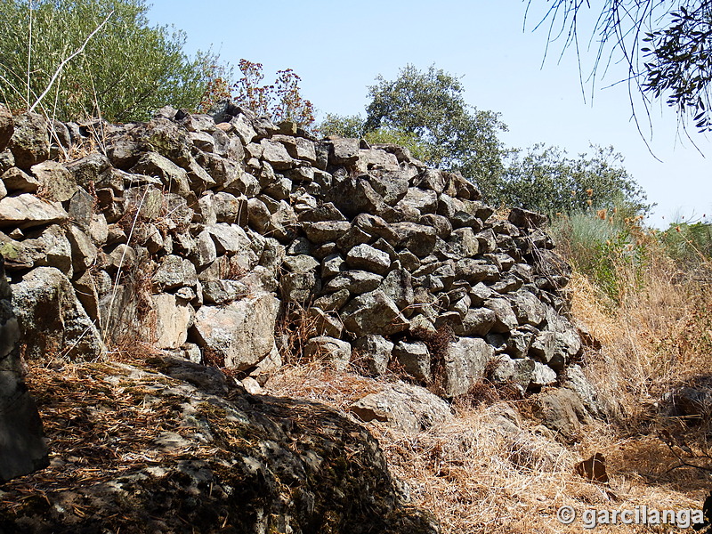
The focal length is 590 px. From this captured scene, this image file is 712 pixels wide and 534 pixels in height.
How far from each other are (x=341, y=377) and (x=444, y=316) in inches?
52.2

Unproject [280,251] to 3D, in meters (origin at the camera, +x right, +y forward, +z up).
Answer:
(-0.67, 5.25, 0.14)

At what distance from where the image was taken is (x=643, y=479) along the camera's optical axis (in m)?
4.71

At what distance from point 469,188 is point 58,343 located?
16.8ft

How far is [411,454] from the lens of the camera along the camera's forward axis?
13.1 ft

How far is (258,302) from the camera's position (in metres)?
4.55

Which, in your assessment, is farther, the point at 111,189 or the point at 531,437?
the point at 531,437

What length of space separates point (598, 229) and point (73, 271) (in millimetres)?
9456

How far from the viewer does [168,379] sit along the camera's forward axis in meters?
2.71

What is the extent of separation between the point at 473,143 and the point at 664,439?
1081 centimetres

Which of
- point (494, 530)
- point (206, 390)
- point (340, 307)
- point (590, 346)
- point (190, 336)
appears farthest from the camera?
point (590, 346)

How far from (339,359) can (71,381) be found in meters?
2.65

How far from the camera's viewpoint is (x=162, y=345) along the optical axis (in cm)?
376

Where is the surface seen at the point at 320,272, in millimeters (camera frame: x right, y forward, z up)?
(-316, 5320, -52)

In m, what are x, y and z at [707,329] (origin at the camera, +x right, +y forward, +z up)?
(4.18, 7.02, -0.74)

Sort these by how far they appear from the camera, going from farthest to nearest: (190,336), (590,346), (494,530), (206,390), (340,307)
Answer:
1. (590,346)
2. (340,307)
3. (190,336)
4. (494,530)
5. (206,390)

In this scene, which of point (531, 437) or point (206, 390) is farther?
point (531, 437)

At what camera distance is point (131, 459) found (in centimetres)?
201

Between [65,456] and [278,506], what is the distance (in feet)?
2.49

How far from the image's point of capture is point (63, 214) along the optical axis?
3213 mm

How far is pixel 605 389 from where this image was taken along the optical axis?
6.35 meters

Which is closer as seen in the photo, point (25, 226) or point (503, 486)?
point (25, 226)

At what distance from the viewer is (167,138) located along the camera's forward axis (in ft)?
14.7
